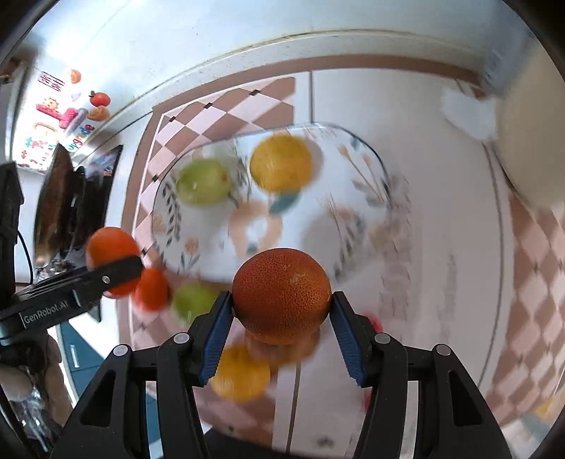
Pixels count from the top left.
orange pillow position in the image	not in this picture
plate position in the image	x=367, y=191
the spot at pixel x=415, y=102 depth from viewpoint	19.1 cm
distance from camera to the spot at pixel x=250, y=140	22.3 cm
